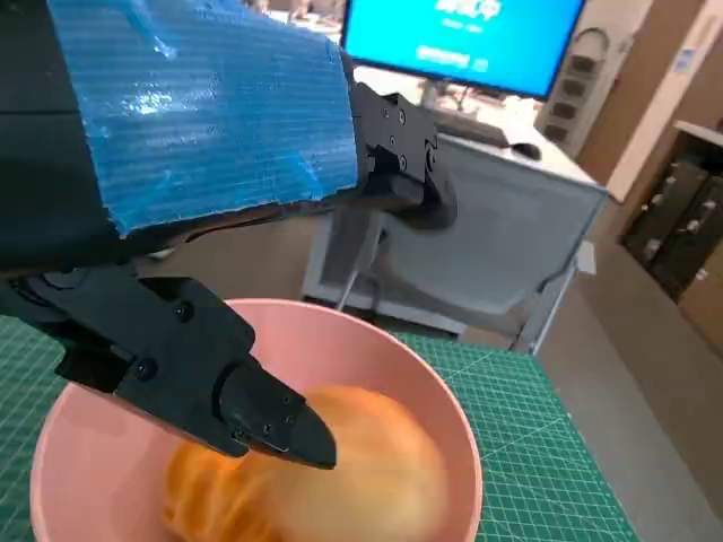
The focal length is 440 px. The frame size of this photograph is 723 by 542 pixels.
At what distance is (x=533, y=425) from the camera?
390 millimetres

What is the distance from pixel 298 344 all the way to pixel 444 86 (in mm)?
1110

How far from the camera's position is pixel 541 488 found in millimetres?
331

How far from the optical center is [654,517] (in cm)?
121.4

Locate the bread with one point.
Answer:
(351, 468)

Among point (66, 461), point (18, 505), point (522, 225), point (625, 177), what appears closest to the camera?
point (66, 461)

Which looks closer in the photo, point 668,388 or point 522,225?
point 522,225

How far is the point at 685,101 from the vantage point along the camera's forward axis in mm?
2892

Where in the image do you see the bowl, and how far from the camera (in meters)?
(446, 390), 0.260 meters

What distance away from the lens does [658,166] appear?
2.909 metres

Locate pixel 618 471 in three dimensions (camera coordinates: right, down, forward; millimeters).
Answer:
(785, 600, 1331)

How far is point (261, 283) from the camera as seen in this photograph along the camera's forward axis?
166.0 cm

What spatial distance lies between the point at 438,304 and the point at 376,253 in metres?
0.197

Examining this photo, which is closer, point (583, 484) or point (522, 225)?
point (583, 484)

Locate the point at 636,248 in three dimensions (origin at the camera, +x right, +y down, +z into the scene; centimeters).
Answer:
(183.9, -16.6, 292.1)

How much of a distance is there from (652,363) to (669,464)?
635 mm

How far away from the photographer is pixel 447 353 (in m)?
0.450

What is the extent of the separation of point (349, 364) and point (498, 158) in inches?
27.75

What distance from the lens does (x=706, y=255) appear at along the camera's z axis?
7.715 ft
